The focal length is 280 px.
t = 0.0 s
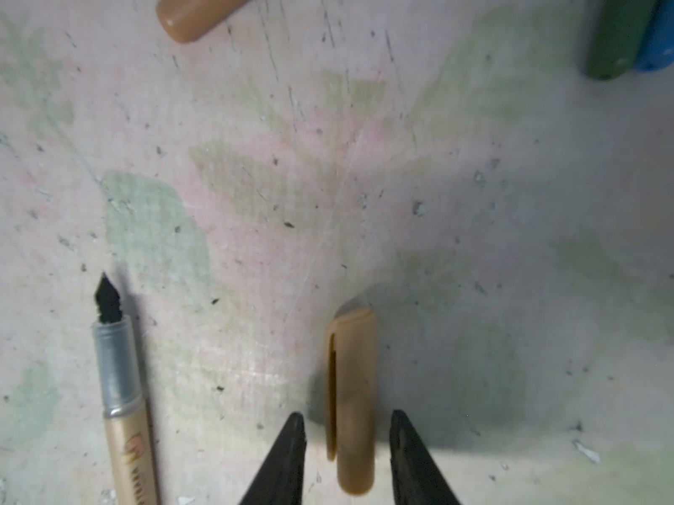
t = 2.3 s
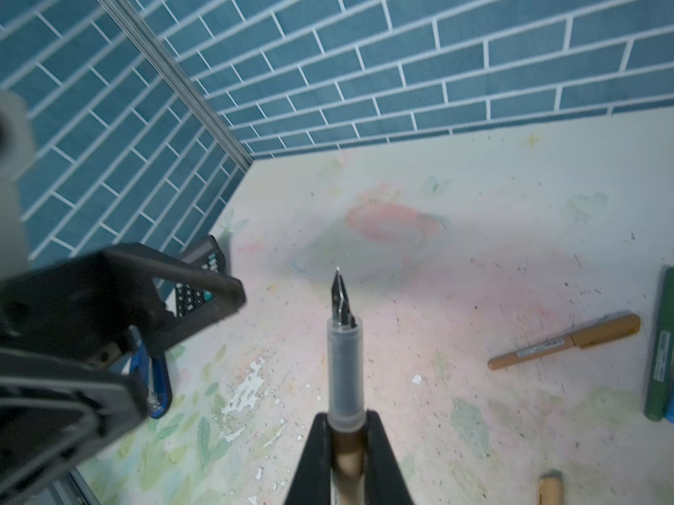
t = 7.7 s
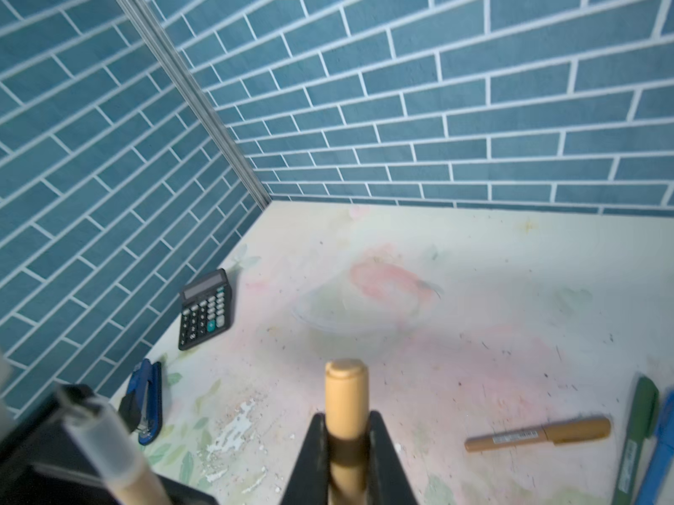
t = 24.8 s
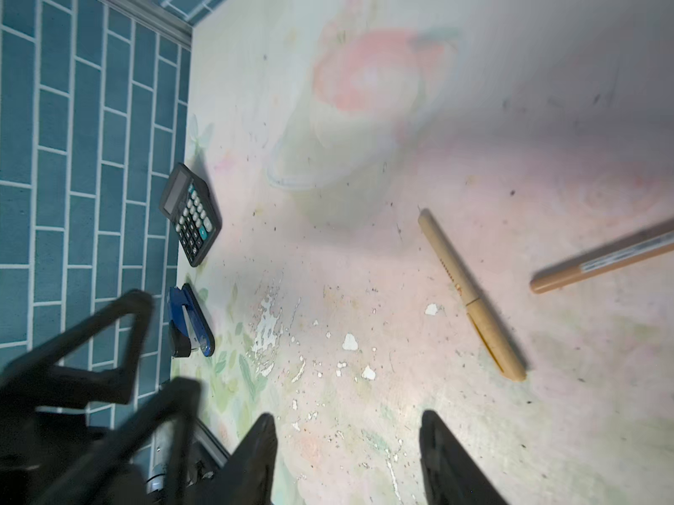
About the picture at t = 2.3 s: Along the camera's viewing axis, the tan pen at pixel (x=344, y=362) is 8 centimeters out.
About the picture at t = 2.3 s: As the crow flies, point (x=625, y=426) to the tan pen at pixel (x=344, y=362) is 31 centimeters.
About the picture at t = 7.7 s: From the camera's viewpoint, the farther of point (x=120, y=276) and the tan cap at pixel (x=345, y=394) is point (x=120, y=276).
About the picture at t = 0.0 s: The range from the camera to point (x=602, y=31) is 8 centimeters.
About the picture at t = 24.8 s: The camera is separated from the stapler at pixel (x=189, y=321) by 52 centimeters.
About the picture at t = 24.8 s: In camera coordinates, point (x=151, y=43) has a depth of 59 centimeters.
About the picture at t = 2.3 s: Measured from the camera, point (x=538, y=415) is 26 centimeters away.
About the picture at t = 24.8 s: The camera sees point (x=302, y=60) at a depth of 37 centimeters.
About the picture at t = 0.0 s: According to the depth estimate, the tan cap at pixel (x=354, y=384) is 9 centimeters from the camera.
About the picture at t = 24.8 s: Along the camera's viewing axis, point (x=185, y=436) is 10 centimeters out.
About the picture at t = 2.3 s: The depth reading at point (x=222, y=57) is 59 centimeters.
